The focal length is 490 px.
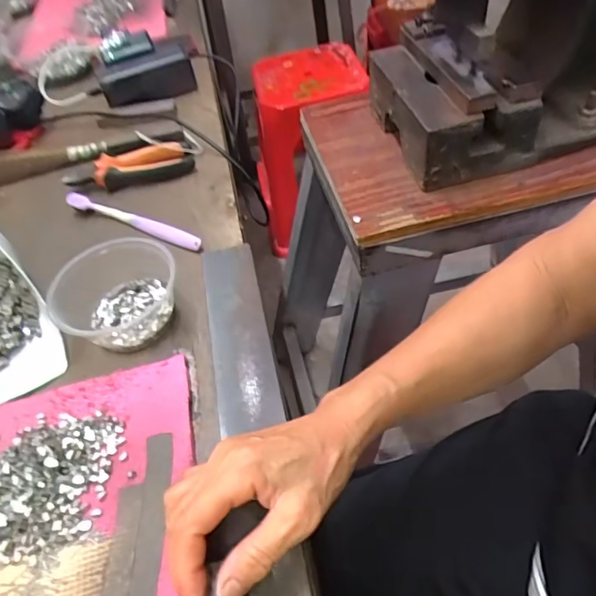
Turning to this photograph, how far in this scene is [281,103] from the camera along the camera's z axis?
1258 millimetres

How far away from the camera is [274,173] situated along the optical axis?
5.258 ft

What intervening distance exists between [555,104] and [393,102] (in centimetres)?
19.6

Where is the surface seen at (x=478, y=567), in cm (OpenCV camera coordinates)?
(15.3, 22.9, 41.9)

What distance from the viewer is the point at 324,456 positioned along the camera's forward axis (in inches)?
11.36

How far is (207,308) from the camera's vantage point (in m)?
0.445

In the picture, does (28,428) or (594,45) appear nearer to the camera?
(28,428)

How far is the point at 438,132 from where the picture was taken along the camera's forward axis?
1.695ft

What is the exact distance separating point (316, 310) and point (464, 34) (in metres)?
0.645

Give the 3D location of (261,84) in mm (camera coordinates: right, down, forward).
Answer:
(-93, -536, 1240)

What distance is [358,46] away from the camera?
5.637 feet

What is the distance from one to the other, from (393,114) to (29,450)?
52.5 centimetres

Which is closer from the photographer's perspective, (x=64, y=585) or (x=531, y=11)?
(x=64, y=585)

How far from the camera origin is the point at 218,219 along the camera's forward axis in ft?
1.743

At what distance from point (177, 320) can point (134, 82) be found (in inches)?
17.45

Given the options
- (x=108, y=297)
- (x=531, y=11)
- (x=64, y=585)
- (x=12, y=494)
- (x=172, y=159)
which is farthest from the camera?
(x=172, y=159)

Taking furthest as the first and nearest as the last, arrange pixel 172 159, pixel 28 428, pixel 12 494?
pixel 172 159 > pixel 28 428 > pixel 12 494

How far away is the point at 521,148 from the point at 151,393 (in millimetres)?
469

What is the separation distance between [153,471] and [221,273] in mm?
189

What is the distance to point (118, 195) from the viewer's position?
1.856 ft

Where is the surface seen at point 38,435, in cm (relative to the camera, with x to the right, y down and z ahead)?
(-19.3, 10.2, 36.7)

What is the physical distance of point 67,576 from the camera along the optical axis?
0.309m

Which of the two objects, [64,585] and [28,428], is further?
[28,428]
